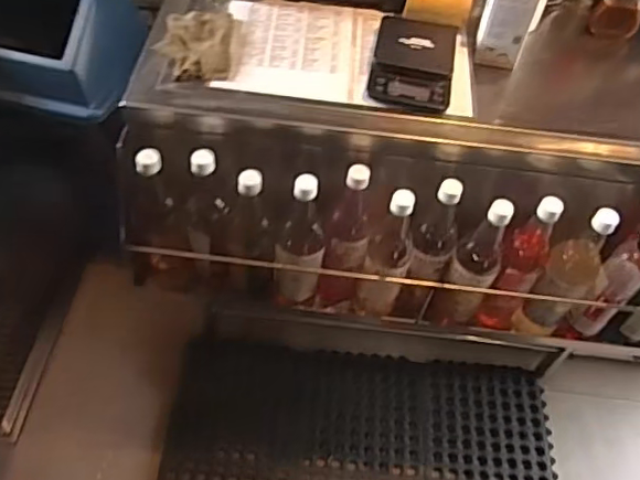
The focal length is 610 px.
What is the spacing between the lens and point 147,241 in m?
0.980

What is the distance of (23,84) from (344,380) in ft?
3.244

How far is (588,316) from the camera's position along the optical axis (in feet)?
3.388

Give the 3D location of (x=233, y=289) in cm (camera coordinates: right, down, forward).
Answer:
(-15.1, 8.7, 106.6)

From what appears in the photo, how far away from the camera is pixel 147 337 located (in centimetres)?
149.5

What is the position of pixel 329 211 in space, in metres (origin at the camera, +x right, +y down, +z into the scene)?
(0.015, -0.045, 0.978)

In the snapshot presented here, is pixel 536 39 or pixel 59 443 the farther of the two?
pixel 59 443

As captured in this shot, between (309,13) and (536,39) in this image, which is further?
(536,39)

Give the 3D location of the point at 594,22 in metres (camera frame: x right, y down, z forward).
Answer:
(0.471, -0.373, 1.069)

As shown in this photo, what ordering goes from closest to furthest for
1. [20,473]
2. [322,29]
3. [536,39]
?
[322,29] → [536,39] → [20,473]

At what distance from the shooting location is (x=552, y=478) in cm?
143.0

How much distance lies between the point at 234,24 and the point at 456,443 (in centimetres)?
105.9

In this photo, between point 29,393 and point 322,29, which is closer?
point 322,29

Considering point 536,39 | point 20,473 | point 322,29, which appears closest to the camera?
point 322,29

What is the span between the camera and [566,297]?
101.3 centimetres

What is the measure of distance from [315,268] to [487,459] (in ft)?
2.500

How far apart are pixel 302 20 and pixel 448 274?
48.4 centimetres

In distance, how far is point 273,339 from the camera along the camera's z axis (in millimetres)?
1637

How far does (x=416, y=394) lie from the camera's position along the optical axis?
5.042 ft

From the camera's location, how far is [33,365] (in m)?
1.480

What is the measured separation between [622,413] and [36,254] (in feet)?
4.997

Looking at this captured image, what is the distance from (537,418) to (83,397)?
110.4 centimetres

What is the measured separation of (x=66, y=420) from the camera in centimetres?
141.8
